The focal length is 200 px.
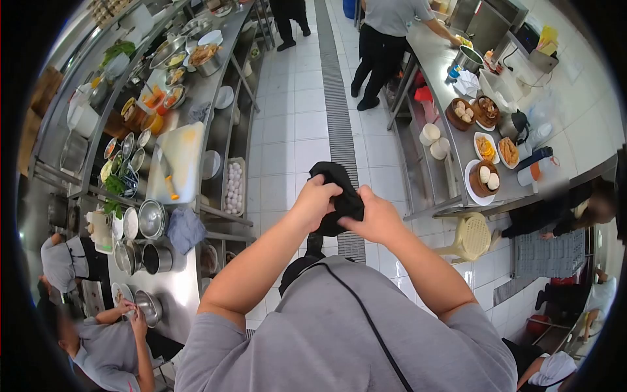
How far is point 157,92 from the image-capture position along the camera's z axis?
0.763 metres

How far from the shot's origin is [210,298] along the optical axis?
29.0cm

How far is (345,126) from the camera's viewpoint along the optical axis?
1.707m

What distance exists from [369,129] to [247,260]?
159.7 centimetres

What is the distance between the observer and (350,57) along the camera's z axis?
189.5 cm

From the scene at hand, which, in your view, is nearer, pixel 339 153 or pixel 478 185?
pixel 478 185

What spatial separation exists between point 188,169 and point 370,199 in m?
0.760

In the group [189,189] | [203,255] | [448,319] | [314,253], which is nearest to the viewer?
[448,319]

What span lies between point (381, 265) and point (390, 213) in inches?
46.92

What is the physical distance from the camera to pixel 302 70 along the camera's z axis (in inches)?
74.42

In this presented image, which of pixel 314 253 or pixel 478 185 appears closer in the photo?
pixel 478 185

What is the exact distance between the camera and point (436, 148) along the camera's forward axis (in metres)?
1.013

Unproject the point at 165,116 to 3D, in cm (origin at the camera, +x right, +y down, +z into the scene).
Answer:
(-96.5, -47.0, 87.8)

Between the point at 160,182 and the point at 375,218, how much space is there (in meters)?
0.916

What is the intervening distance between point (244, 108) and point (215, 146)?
2.163 feet

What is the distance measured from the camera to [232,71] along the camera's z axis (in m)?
1.301

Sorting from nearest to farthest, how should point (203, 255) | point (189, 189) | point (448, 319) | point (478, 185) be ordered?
point (448, 319) < point (478, 185) < point (189, 189) < point (203, 255)

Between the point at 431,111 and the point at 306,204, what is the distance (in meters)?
1.069

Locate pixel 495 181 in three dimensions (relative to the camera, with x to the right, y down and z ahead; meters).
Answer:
(0.672, -0.048, 0.568)

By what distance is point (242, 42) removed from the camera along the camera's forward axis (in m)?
1.404

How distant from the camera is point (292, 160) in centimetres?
159.0

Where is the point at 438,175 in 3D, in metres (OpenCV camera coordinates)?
(0.683, -0.109, 1.052)

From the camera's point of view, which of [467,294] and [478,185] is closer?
[467,294]
